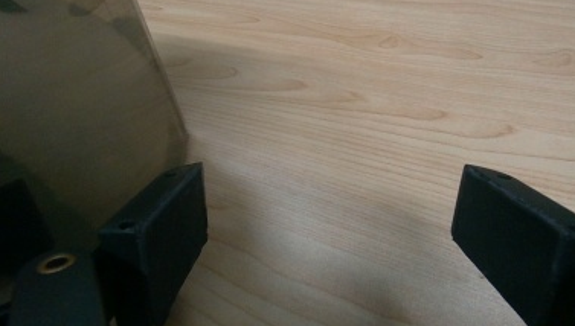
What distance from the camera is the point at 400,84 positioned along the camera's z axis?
19.8 centimetres

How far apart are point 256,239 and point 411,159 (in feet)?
0.28

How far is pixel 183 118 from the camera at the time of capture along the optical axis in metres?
0.20

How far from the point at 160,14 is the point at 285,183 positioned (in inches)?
8.50

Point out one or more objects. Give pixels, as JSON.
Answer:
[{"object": "smoky wall", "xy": [67, 115]}]

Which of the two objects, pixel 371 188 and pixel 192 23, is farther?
pixel 192 23

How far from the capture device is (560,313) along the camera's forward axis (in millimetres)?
65

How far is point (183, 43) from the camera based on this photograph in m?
0.26

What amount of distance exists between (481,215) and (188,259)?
79 millimetres

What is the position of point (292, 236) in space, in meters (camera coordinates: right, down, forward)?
(0.002, 0.033, 0.148)

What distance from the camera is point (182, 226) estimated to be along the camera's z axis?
83 millimetres

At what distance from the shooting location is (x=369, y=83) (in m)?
0.20

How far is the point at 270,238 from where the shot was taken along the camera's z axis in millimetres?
149

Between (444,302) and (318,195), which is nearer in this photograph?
(444,302)

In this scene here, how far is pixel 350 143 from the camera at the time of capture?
176 millimetres

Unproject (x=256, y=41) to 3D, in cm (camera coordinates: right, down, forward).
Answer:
(-2.2, -8.9, 24.5)

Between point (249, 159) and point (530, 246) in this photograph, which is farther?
point (249, 159)

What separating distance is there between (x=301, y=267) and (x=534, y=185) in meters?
0.11
